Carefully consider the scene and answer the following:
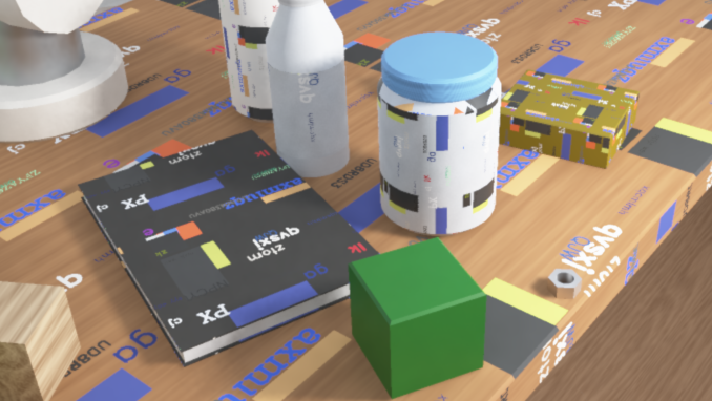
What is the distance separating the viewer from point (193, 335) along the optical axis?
47.4 centimetres

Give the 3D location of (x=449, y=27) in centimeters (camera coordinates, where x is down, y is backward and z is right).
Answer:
(-15.6, -81.2, 8.5)

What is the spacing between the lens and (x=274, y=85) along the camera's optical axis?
588 millimetres

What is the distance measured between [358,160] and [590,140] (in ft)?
0.519

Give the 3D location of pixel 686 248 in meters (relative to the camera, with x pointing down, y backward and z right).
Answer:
(0.087, -1.640, 0.599)

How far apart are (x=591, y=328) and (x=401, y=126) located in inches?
41.71

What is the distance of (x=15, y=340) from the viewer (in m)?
0.431

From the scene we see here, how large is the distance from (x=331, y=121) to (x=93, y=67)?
21.4 cm

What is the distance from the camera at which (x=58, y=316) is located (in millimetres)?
459

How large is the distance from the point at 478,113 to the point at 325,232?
0.383ft

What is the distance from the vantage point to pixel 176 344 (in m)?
0.468

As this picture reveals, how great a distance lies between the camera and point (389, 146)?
1.743 feet

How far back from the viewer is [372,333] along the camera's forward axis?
17.62 inches

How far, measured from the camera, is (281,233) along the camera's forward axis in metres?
0.545

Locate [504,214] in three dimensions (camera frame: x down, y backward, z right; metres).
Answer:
(0.009, -0.571, 0.094)

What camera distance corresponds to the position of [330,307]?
505 mm

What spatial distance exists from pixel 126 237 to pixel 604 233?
0.290 meters
